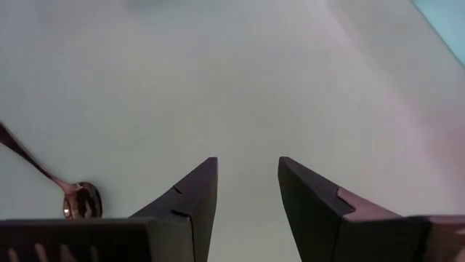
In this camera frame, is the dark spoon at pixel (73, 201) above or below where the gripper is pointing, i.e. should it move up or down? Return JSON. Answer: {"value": "down"}
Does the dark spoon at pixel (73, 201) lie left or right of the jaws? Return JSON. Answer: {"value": "left"}
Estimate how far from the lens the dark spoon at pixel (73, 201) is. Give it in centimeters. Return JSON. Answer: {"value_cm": 22.5}
